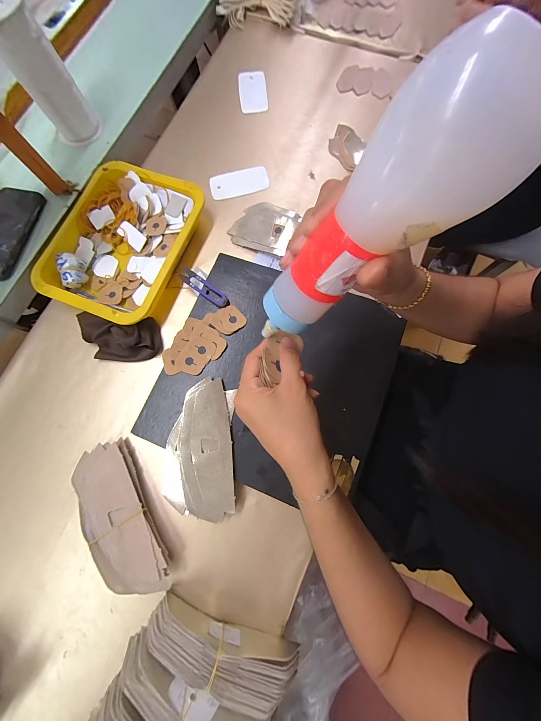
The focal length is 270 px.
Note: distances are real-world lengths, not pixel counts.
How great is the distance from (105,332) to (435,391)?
0.488m

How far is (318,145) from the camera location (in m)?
0.492

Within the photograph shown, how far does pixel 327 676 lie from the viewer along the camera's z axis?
0.728 metres

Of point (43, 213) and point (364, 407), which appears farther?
point (43, 213)

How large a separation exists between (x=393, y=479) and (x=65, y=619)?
461mm

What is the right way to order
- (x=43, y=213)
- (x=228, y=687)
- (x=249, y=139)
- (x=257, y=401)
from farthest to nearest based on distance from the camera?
1. (x=249, y=139)
2. (x=43, y=213)
3. (x=228, y=687)
4. (x=257, y=401)

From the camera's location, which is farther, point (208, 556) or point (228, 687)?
point (208, 556)

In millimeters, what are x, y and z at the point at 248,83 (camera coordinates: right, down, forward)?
(-44, -542, 529)

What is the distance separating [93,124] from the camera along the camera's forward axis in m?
0.473

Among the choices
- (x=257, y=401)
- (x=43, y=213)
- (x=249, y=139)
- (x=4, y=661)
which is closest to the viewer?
(x=257, y=401)

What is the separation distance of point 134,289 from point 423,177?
16.62 inches

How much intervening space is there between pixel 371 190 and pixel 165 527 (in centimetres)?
42.2

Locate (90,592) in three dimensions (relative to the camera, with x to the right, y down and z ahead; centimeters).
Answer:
(-22.9, 29.5, 34.4)

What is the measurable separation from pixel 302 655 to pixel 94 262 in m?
1.052

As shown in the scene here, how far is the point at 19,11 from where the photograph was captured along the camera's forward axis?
346 mm

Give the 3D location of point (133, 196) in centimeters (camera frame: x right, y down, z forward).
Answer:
(-22.9, -27.5, 45.3)

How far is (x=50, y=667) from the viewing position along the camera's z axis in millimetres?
330

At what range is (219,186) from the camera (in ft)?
1.576

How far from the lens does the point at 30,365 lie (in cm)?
41.5

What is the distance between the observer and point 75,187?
449 millimetres

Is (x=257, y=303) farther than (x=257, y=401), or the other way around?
(x=257, y=303)

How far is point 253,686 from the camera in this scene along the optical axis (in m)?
0.285

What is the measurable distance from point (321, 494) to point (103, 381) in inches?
14.25
